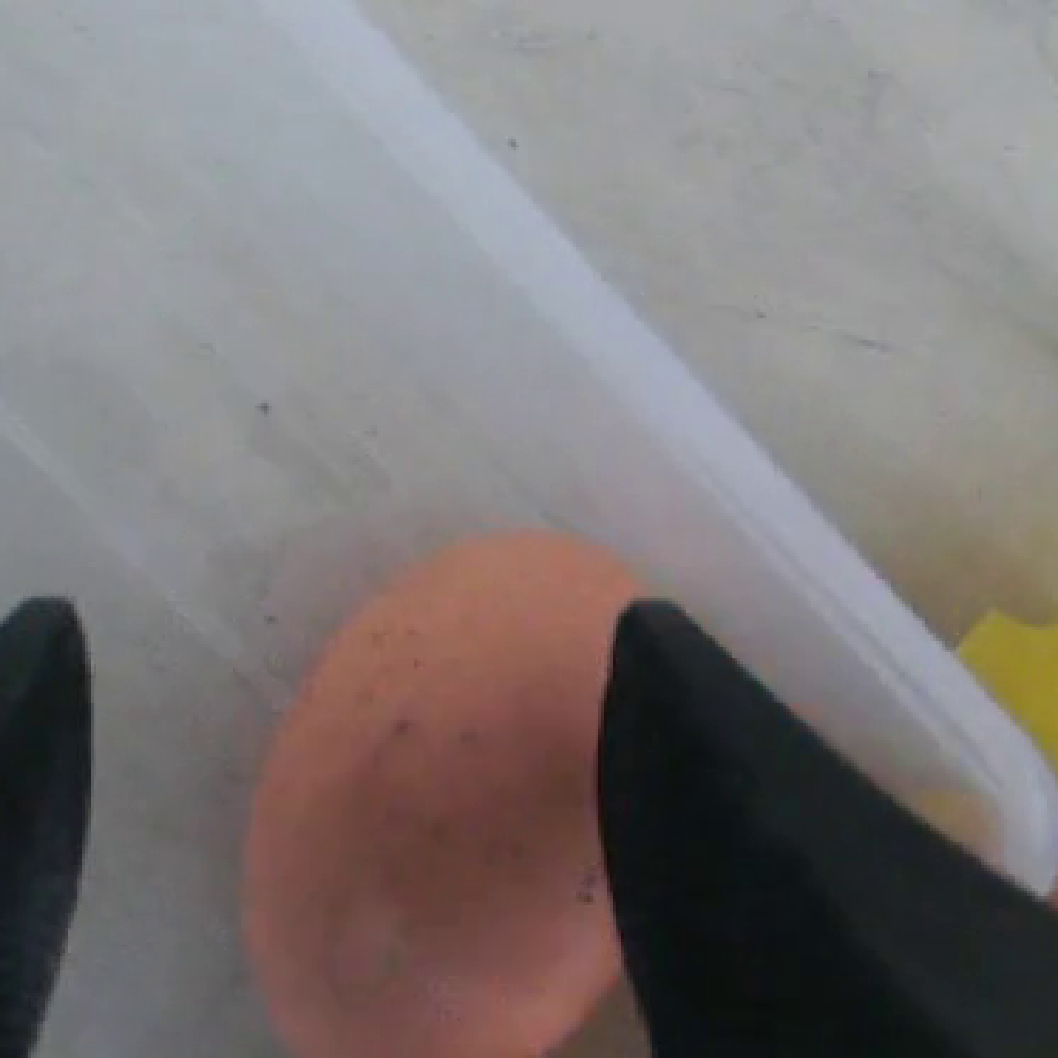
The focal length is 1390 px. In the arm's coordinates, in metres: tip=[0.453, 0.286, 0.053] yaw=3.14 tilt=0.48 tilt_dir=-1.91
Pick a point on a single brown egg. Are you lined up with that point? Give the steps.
Single brown egg: at (426, 843)
Spot straight below the gripper: (327, 670)
Error right in the picture ≈ 0.008 m
Error up in the picture ≈ -0.014 m
Picture right, in the arm's axes = (cos(yaw), sin(yaw)) = (cos(3.14), sin(3.14)) = (-1.000, 0.002)
Picture up, in the arm's axes = (-sin(yaw), cos(yaw)) = (-0.002, -1.000)
Move = error right × picture right + error up × picture up = 0.008 × (-1.000, 0.002) + (-0.014) × (-0.002, -1.000) = (-0.008, 0.014) m
Goal = tip + move = (0.453, 0.286) + (-0.008, 0.014) = (0.445, 0.300) m
Distance to move = √((-0.008)² + 0.014²) = 0.016 m
Lined up (within 0.02 m)? 0.016 < 0.02, so yes
